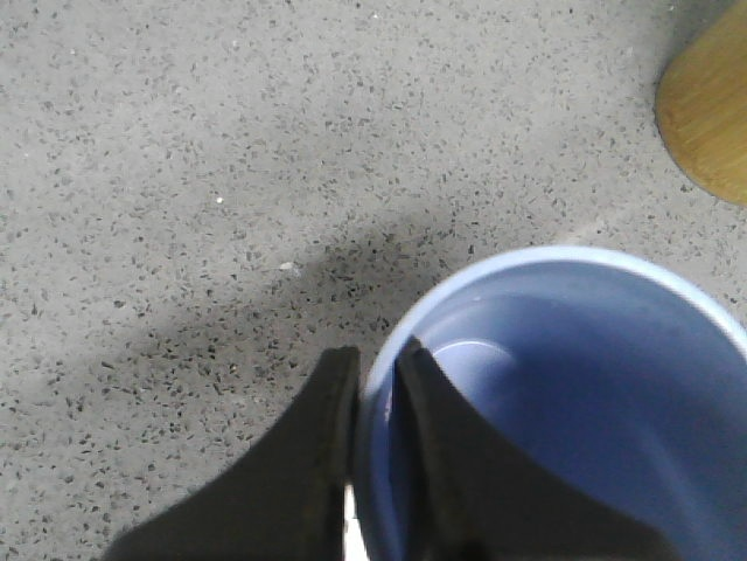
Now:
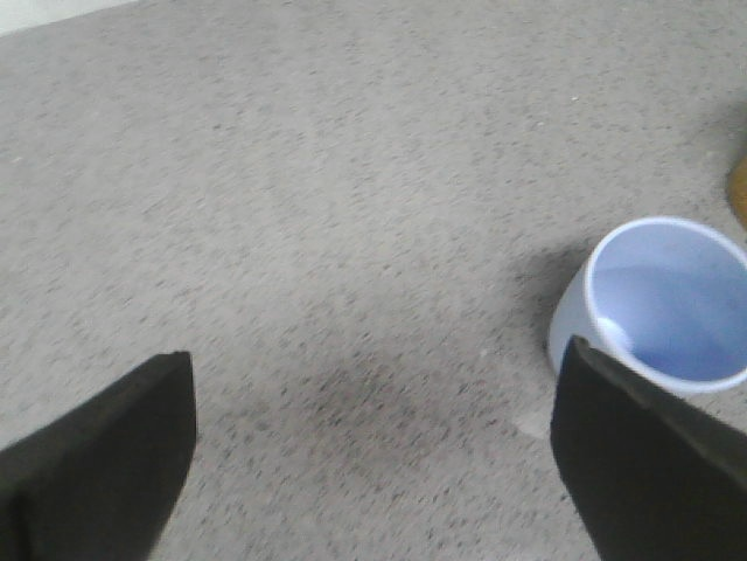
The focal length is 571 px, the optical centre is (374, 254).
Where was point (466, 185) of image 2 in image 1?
[256, 135]
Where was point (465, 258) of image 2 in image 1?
[261, 268]
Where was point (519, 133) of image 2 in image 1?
[342, 35]
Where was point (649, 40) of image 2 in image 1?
out of view
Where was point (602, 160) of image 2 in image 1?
[474, 74]
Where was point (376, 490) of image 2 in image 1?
out of view
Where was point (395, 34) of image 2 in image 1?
out of view
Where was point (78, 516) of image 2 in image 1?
on the gripper
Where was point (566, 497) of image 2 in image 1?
out of view
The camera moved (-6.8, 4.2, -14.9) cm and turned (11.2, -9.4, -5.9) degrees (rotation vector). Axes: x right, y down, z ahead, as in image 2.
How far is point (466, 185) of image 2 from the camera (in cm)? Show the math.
Match in image 1: (256, 135)
Lens distortion: small
Corrected for the turn = (256, 135) rotated by (-11.2, 9.4, 5.9) degrees = (360, 243)
Parallax in x = 360 − 466 = -106 px
Pixels from centre = 360 − 374 = -14 px
Depth = (focal length × move right − pixels from centre × move ahead) / parallax = (571 × (-6.8) − (-14) × (-14.9)) / (-106) = (-3882.8 − 208.6) / (-106) = -4091.4 / (-106) = 38.6 cm
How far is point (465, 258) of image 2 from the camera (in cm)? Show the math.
Match in image 1: (261, 268)
Lens distortion: small
Corrected for the turn = (261, 268) rotated by (-11.2, 9.4, 5.9) degrees = (348, 373)
Parallax in x = 348 − 465 = -117 px
Pixels from centre = 348 − 374 = -26 px
Depth = (focal length × move right − pixels from centre × move ahead) / parallax = (571 × (-6.8) − (-26) × (-14.9)) / (-117) = (-3882.8 − 387.4) / (-117) = -4270.2 / (-117) = 36.5 cm
